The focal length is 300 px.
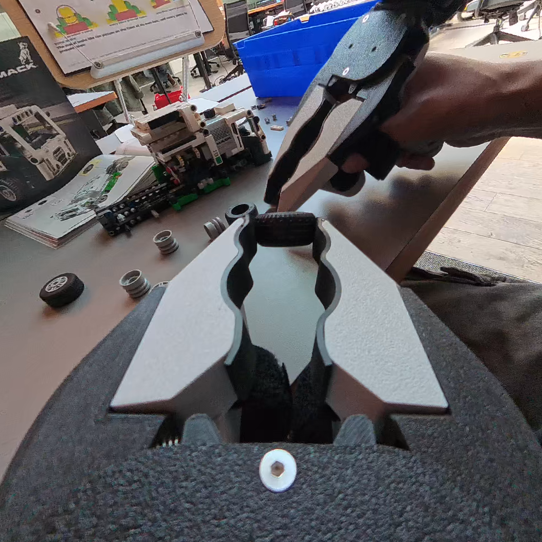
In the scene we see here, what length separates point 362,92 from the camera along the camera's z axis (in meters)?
0.192

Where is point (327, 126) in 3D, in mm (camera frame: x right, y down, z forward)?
(41, -103, 210)

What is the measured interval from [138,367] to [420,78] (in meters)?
0.245

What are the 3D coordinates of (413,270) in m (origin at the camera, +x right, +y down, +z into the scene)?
(0.172, -0.002, 0.358)

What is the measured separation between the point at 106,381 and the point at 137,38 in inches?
26.54

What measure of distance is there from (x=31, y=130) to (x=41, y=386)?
428 mm

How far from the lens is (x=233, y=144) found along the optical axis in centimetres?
34.3

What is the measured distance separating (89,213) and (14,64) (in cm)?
25.2

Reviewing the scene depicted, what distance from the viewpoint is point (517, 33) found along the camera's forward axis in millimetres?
2678

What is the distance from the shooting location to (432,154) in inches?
9.68

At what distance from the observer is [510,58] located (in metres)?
0.431

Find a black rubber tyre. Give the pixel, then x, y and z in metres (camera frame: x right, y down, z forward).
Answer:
[285, 228], at (0.007, -0.019, 0.132)

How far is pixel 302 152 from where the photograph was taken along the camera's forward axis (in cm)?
25.0

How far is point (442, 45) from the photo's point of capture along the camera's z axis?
1557 mm

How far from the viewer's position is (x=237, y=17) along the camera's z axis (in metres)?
4.156
